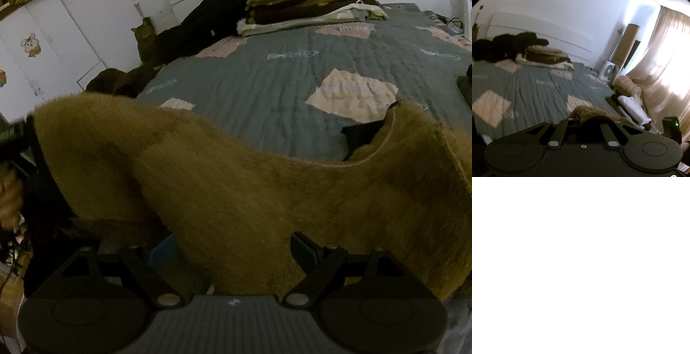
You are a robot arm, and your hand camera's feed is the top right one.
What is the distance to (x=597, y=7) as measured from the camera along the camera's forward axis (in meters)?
1.302

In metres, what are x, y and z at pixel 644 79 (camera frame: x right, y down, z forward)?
(1.036, -0.164, 1.505)

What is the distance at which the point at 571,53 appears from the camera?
1.511 meters

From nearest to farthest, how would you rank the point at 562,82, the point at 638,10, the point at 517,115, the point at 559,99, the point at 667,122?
the point at 667,122, the point at 517,115, the point at 559,99, the point at 562,82, the point at 638,10

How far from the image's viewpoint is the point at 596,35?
1.614 meters

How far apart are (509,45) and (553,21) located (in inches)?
28.82

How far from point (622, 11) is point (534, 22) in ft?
5.691

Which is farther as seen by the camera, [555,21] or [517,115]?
[555,21]

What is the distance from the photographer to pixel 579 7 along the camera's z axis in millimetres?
1171

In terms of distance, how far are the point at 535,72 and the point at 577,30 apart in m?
1.012

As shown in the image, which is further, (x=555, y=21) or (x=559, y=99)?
(x=555, y=21)

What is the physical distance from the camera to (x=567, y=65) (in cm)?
118.4

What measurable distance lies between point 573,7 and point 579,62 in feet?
3.037

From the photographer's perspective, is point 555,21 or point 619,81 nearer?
point 555,21

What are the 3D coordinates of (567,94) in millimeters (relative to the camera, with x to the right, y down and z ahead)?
(-116, 32, 722)

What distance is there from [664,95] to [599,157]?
1690 millimetres

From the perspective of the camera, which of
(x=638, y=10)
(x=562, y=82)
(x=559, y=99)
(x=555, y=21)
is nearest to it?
(x=559, y=99)

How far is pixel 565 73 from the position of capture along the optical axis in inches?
42.04

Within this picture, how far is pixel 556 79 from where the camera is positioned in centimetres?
84.4

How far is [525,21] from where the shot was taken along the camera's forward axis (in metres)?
0.905

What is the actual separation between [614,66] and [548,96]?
5.089ft

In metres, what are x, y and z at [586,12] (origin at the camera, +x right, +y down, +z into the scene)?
(0.041, -1.229, 1.268)

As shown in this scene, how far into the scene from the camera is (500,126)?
27.0cm
